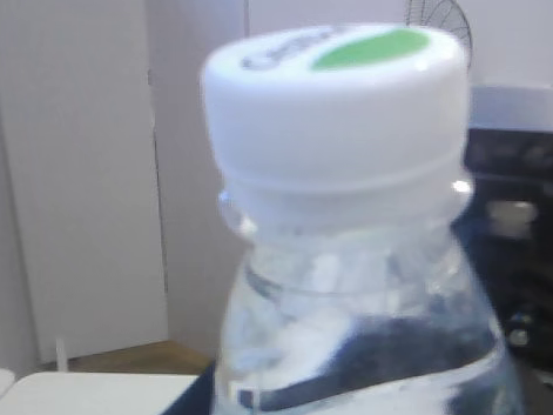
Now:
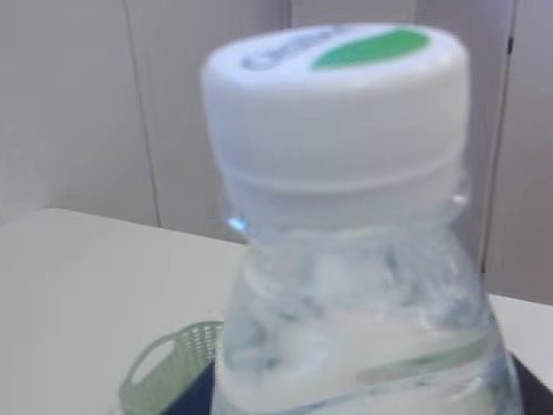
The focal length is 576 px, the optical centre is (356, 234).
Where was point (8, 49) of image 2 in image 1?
out of view
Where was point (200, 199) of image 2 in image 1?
out of view
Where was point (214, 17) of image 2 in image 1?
out of view
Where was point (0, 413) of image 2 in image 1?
out of view
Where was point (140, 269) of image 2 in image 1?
out of view
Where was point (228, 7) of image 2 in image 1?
out of view
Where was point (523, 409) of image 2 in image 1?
on the gripper
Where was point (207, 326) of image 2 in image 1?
out of view
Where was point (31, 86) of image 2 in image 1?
out of view
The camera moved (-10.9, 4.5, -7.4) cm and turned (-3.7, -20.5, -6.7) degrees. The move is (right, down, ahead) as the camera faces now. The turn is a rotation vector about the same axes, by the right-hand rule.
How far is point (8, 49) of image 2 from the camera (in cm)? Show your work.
In image 1: out of view, so can't triangulate
Depth ≈ 103.5 cm
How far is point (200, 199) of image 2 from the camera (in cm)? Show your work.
In image 1: out of view, so can't triangulate
Depth ≈ 160.3 cm
